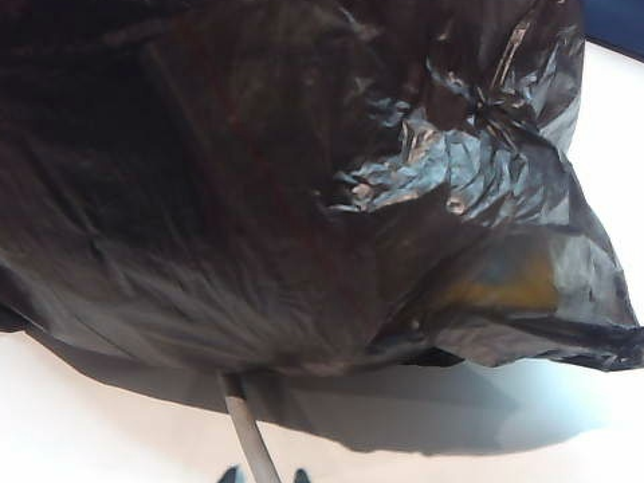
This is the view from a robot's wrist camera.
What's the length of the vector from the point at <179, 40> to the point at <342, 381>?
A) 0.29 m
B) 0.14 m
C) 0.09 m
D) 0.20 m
B)
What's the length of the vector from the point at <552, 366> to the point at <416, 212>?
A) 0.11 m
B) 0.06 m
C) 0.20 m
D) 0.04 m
A)
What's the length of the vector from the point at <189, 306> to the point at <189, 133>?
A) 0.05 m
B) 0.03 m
A)
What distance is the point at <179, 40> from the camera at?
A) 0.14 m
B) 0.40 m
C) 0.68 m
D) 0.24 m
A)
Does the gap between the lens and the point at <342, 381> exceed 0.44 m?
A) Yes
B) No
B)
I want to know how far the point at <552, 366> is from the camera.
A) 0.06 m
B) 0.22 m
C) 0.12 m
B)
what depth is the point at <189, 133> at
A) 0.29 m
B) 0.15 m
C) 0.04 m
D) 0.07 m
B)
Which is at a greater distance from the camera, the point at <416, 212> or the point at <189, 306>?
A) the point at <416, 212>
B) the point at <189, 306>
B)
